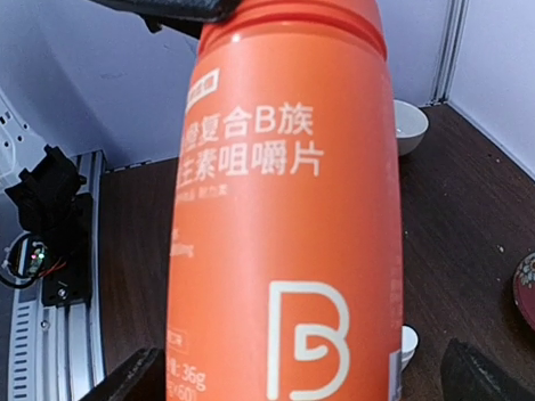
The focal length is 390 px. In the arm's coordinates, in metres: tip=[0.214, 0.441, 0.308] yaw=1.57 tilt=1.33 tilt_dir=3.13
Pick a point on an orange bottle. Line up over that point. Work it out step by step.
Orange bottle: pixel (285, 308)
Spot straight below the gripper: (306, 370)
Gap right in the picture ≈ -0.005 m
Gap up in the picture ≈ -0.007 m, after correcting for the viewing angle (in raw pixels, the point is above the landing spot)
Picture right, in the arm's axes = (cos(yaw), sin(yaw)) = (cos(1.57), sin(1.57)) = (0.001, 1.000)
Picture up, in the arm's axes = (-sin(yaw), cos(yaw)) = (-1.000, 0.001)
Move = gap right · picture right + gap up · picture up = -0.005 · (0.001, 1.000) + (-0.007) · (-1.000, 0.001) = (0.007, -0.005) m
Goal = tip + move = (0.214, 0.441) + (0.007, -0.005) = (0.221, 0.436) m
Distance to move = √(0.007² + (-0.005)²) = 0.009 m
Lined up before moving (within 0.02 m)? 0.009 < 0.02, so yes
